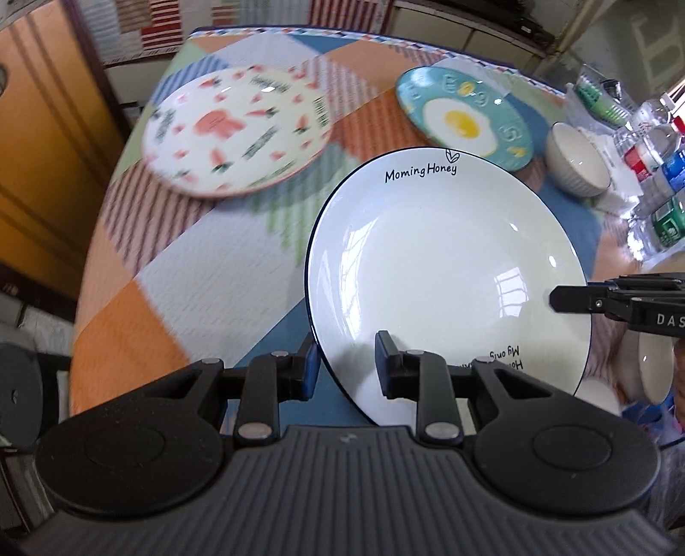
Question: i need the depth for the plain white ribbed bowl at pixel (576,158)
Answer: Roughly 36.2 centimetres.

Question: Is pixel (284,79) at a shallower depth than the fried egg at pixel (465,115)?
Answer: Yes.

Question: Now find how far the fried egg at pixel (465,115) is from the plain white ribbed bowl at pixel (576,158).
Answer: Roughly 18.4 centimetres.

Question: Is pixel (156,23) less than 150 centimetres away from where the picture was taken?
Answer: Yes.

